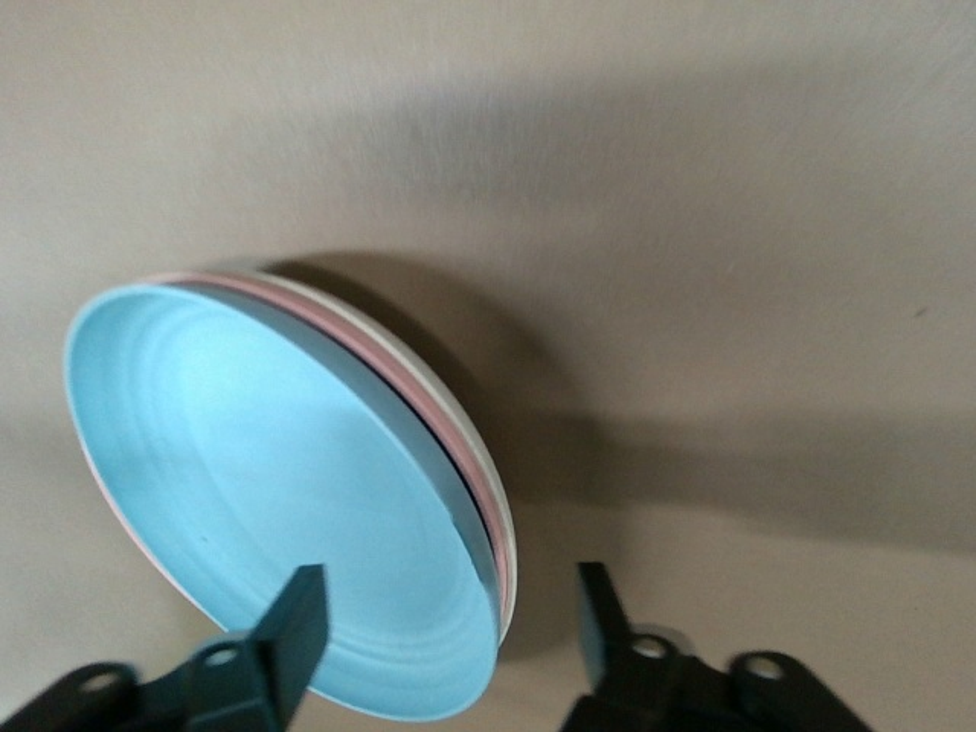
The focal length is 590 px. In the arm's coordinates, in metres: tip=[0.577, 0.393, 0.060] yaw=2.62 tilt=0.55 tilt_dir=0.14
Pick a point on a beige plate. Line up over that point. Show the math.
Beige plate: pixel (507, 551)
Spot straight below the gripper: (487, 534)
Offset right in the image: about 0.005 m
Offset up in the image: about -0.007 m
Image right, in the arm's axes = (cos(yaw), sin(yaw)) = (cos(2.62), sin(2.62)) = (-0.867, 0.498)
Image up, in the arm's axes = (-sin(yaw), cos(yaw)) = (-0.498, -0.867)
Move = offset right * image right + offset up * image up = 0.005 * (-0.867, 0.498) + (-0.007) * (-0.498, -0.867) = (-0.001, 0.009) m
Target = tip + move = (0.577, 0.393) + (-0.001, 0.009) = (0.576, 0.402) m
Length of the move = sqrt((-0.001)^2 + 0.009^2) = 0.009 m
Lined up before moving (within 0.02 m)? 0.009 < 0.02, so yes
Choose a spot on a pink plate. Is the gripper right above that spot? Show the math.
Pink plate: pixel (365, 340)
Spot straight below the gripper: (487, 534)
Offset right in the image: about -0.035 m
Offset up in the image: about 0.061 m
Image right, in the arm's axes = (cos(yaw), sin(yaw)) = (cos(2.62), sin(2.62)) = (-0.867, 0.498)
Image up, in the arm's axes = (-sin(yaw), cos(yaw)) = (-0.498, -0.867)
Move = offset right * image right + offset up * image up = -0.035 * (-0.867, 0.498) + 0.061 * (-0.498, -0.867) = (0.000, -0.070) m
Target = tip + move = (0.577, 0.393) + (0.000, -0.070) = (0.577, 0.323) m
Length of the move = sqrt(0.000^2 + (-0.070)^2) = 0.070 m
Lined up (within 0.02 m)? 0.070 >= 0.02, so no
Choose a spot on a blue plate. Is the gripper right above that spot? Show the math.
Blue plate: pixel (275, 504)
Spot straight below the gripper: (487, 534)
Offset right in the image: about -0.106 m
Offset up in the image: about -0.034 m (measured parallel to the ground, though from here the point appears above the landing spot)
Image right, in the arm's axes = (cos(yaw), sin(yaw)) = (cos(2.62), sin(2.62)) = (-0.867, 0.498)
Image up, in the arm's axes = (-sin(yaw), cos(yaw)) = (-0.498, -0.867)
Move = offset right * image right + offset up * image up = -0.106 * (-0.867, 0.498) + (-0.034) * (-0.498, -0.867) = (0.109, -0.023) m
Target = tip + move = (0.577, 0.393) + (0.109, -0.023) = (0.686, 0.370) m
Length of the move = sqrt(0.109^2 + (-0.023)^2) = 0.111 m
Lined up (within 0.02 m)? 0.111 >= 0.02, so no
